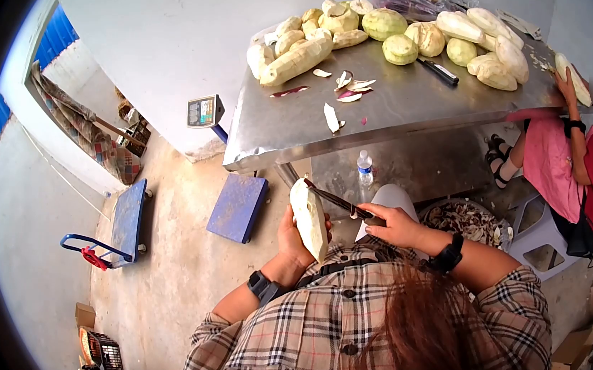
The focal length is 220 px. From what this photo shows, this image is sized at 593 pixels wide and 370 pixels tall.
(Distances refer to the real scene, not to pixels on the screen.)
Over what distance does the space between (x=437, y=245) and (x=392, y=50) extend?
0.445 metres

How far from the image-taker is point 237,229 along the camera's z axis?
1180 millimetres

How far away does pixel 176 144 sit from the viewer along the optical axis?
1.671 meters

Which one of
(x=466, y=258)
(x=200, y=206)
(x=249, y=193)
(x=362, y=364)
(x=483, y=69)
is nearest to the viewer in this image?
(x=362, y=364)

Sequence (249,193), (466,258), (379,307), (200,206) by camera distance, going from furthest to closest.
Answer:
(200,206) > (249,193) > (466,258) > (379,307)

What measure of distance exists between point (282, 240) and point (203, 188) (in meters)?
1.371

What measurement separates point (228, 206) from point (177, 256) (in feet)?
1.971

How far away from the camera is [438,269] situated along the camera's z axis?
303 millimetres

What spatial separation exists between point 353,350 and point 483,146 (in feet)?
4.320

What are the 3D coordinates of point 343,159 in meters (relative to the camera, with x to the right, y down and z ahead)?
(0.238, -0.131, 1.094)

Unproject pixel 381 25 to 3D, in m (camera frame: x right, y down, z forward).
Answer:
(0.233, -0.465, 0.473)

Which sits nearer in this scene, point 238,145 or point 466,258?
point 466,258

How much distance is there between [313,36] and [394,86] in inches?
12.70

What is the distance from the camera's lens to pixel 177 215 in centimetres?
156.1

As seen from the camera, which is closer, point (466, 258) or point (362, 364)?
point (362, 364)

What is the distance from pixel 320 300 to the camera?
222 millimetres

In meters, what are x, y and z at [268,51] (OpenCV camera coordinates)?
(-0.091, -0.390, 0.554)

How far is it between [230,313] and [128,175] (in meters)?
2.568

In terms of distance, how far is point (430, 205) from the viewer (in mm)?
885

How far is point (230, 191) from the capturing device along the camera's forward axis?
133.8 cm

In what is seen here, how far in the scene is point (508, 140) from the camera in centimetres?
79.2

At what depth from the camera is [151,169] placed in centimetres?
199.8

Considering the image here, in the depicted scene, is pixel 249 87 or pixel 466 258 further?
pixel 249 87
